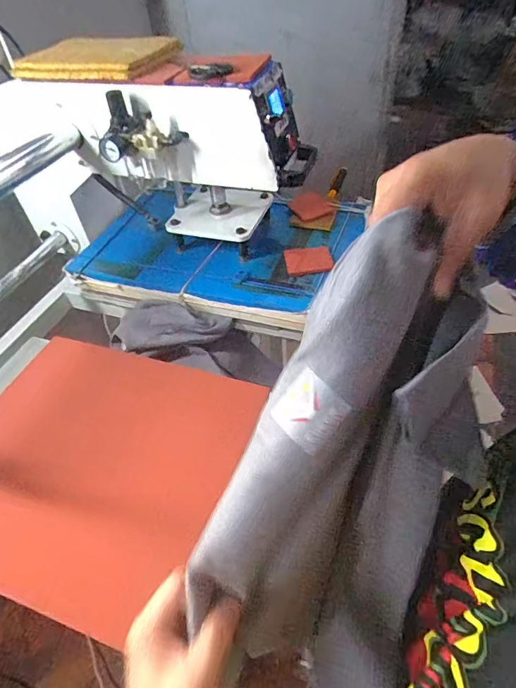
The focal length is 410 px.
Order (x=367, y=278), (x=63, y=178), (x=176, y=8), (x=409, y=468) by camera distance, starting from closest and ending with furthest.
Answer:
1. (x=367, y=278)
2. (x=409, y=468)
3. (x=63, y=178)
4. (x=176, y=8)

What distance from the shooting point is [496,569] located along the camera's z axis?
259 mm

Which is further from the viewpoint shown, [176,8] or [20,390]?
[176,8]

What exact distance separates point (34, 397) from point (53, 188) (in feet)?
1.668

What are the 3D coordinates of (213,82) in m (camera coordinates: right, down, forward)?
(-0.071, -0.414, 0.646)

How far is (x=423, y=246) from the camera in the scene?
27.2 cm

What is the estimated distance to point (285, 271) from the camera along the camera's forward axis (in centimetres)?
84.1

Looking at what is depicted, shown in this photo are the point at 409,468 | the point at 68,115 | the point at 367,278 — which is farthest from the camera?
the point at 68,115

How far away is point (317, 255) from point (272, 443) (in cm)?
63.9

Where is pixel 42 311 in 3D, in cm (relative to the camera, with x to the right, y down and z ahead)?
(-57.9, -8.6, 109.7)

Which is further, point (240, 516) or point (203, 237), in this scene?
point (203, 237)

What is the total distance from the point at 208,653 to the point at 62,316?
3.399ft

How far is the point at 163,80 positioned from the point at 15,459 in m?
0.675

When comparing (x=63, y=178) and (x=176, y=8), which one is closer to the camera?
(x=63, y=178)

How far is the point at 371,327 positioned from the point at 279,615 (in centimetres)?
24.8

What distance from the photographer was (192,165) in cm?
76.5

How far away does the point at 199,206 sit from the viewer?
3.018 ft

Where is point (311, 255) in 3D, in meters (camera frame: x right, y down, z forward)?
(0.112, -0.186, 0.861)

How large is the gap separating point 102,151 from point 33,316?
55.7cm

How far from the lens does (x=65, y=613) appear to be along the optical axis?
486mm

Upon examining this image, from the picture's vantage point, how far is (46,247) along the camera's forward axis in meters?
1.104

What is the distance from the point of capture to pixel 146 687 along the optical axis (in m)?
0.272

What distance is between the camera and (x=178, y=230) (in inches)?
34.49
